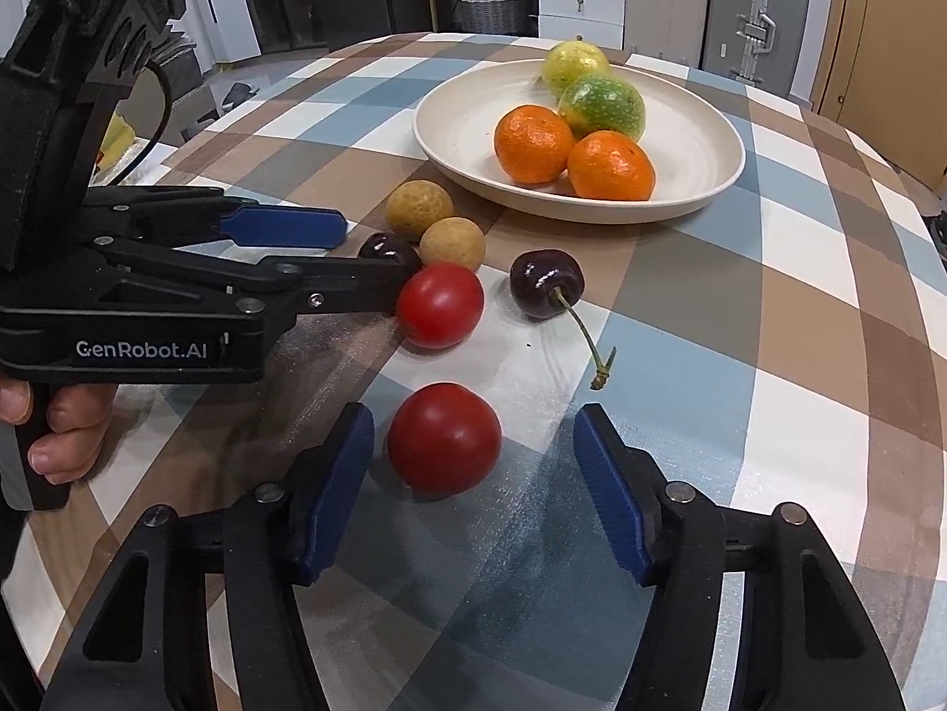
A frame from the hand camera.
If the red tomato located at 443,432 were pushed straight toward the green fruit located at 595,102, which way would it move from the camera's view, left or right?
right
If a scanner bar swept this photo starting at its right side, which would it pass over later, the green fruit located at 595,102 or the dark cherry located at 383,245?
the dark cherry
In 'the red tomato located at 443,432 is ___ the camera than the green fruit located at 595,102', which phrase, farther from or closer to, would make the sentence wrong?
farther from
